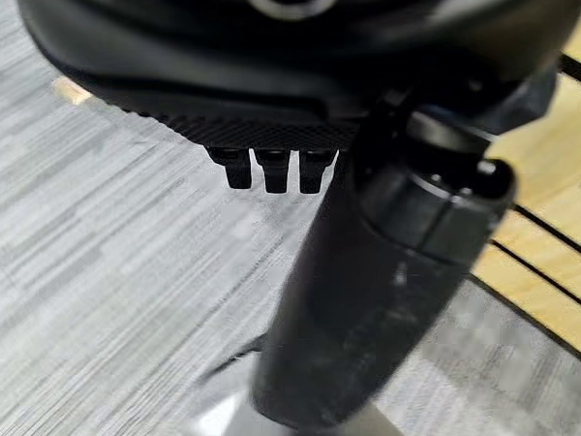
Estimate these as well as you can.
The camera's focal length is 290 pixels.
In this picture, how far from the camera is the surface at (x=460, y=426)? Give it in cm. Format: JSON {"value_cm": 54}
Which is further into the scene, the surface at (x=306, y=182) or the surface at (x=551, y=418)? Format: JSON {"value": "surface at (x=551, y=418)"}
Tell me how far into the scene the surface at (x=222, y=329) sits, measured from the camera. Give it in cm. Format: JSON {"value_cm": 58}
